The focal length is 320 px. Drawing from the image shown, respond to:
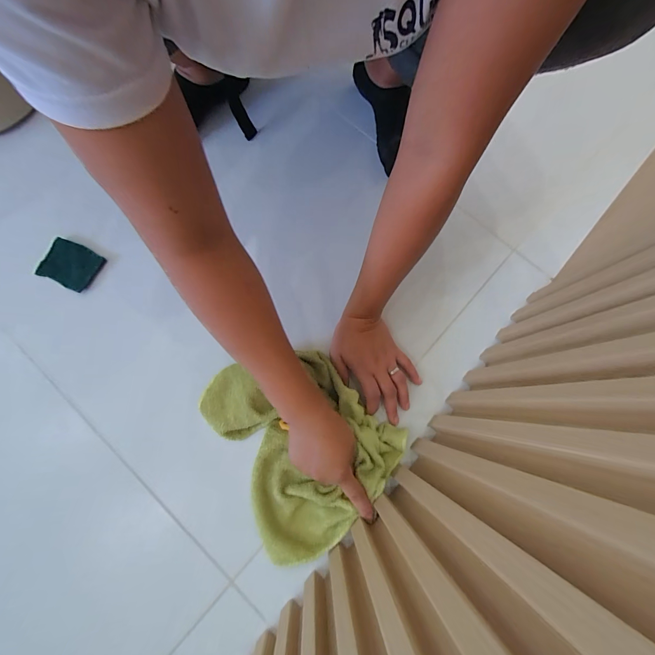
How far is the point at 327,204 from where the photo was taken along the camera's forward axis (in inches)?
20.26

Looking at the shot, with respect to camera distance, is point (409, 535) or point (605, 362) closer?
point (605, 362)

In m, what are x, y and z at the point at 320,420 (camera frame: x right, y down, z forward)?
(-0.007, 0.101, 0.346)

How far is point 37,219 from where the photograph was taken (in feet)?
1.55

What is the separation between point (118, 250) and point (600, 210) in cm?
76.3

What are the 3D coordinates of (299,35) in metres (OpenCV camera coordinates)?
(-0.019, -0.195, 0.213)

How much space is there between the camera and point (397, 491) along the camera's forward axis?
1.308ft

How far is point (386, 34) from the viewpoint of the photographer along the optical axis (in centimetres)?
22.4

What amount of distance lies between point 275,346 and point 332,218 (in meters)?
0.28

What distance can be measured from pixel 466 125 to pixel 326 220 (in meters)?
0.30

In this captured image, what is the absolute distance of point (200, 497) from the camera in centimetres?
41.1

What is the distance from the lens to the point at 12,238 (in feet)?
1.87

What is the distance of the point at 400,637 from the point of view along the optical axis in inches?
7.76

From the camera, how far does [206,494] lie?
16.38 inches

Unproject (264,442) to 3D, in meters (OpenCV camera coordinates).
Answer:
(-0.082, 0.149, 0.411)

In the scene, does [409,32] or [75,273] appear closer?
[409,32]

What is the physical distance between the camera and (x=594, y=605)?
124 mm

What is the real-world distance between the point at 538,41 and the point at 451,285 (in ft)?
1.05

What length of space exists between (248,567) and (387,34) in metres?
0.54

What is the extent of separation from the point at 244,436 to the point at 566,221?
58.6 centimetres

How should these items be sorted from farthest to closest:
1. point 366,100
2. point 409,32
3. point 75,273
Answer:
point 366,100 → point 75,273 → point 409,32

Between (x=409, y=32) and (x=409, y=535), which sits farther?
(x=409, y=535)

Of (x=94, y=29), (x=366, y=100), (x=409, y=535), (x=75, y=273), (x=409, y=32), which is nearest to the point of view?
(x=94, y=29)
